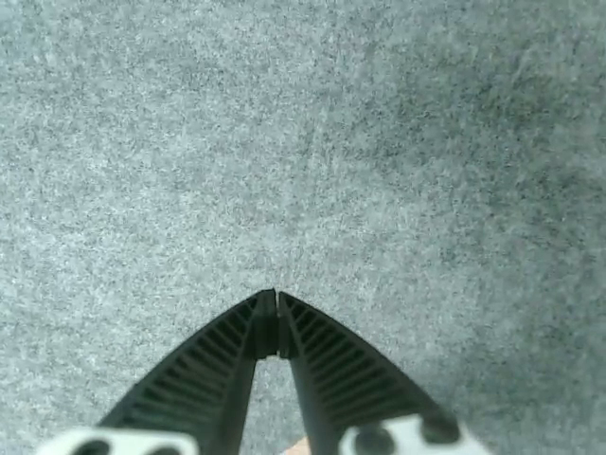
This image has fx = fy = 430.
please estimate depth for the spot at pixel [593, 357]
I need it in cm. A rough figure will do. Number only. 24
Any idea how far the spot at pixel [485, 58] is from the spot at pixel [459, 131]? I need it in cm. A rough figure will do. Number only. 4
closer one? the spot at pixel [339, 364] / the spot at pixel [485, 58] spot at pixel [339, 364]
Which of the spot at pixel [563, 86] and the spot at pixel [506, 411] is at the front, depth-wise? spot at pixel [563, 86]
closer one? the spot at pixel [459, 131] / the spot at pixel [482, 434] spot at pixel [459, 131]
